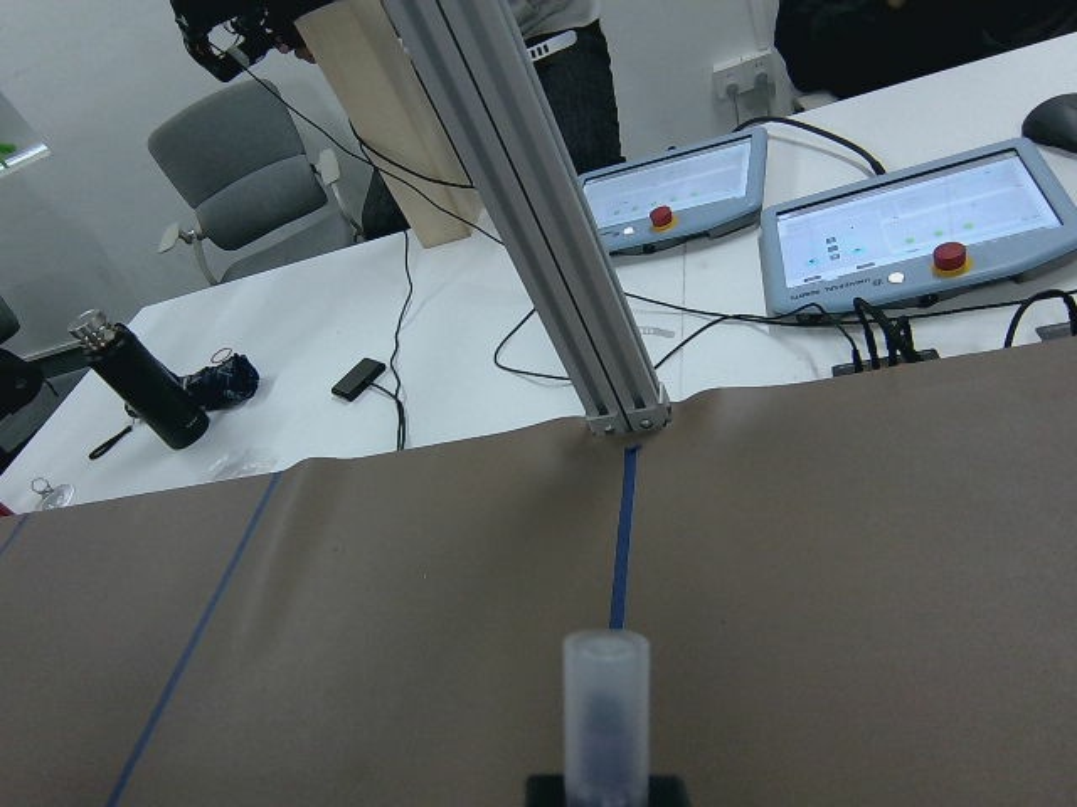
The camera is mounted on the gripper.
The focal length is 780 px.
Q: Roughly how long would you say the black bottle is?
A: About 9.1 inches, I think.
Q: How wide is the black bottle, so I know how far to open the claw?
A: roughly 2.7 inches
